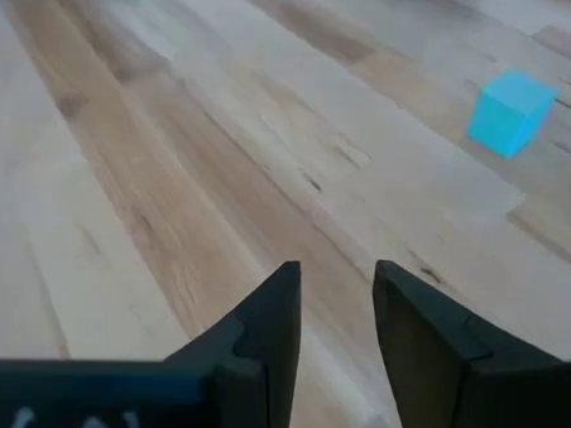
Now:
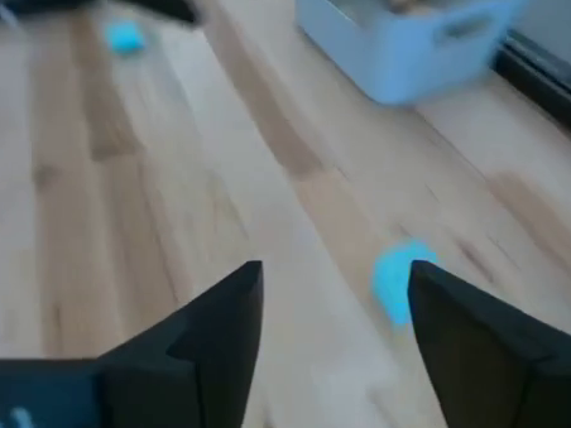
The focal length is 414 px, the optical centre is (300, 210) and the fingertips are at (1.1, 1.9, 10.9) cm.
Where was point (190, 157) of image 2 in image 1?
[226, 62]
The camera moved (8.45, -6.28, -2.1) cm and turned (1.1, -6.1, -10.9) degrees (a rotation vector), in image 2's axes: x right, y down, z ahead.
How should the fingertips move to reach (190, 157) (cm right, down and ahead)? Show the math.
Same point in image 1: (226, 62)
Lens distortion: small
Without the rotation = (226, 62) rotated by (-1.1, 6.1, 10.9) degrees = (299, 65)
Parallax in x = 299 - 190 = 109 px
Pixels from centre = 299 - 300 = -1 px
Depth = (focal length * move right - pixels from centre * move ahead) / parallax = (414 * 8.45 - (-1) * (-2.1)) / 109 = (3498.3 - 2.1) / 109 = 3496.2 / 109 = 32.1 cm
Right of the camera = (x - centre x) * depth / focal length = (190 - 300) * 32.1 / 414 = -8.5 cm
Down from the camera = (y - centre y) * depth / focal length = (157 - 210) * 32.1 / 414 = -4.1 cm
From the fingertips = (right, down, depth) - fingertips = (-8.5, -4.1, 32.1) - (1.1, 1.9, 10.9) = (-9.6, -6.0, 21.2) cm
Would the fingertips close on that exact spot? no
